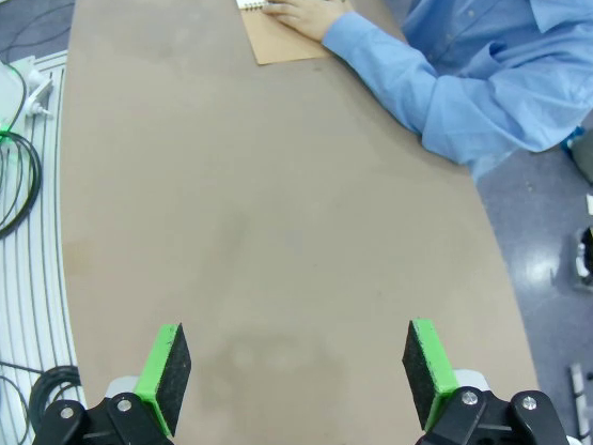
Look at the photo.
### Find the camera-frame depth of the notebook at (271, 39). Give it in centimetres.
Depth: 59.1 centimetres.

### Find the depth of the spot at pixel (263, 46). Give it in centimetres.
Depth: 58.3 centimetres.

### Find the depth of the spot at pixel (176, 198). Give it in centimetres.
Depth: 48.4 centimetres.

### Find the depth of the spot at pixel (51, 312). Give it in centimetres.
Depth: 53.6 centimetres.

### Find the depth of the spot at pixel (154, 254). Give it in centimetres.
Depth: 45.7 centimetres.

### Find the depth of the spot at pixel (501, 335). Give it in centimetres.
Depth: 48.1 centimetres.

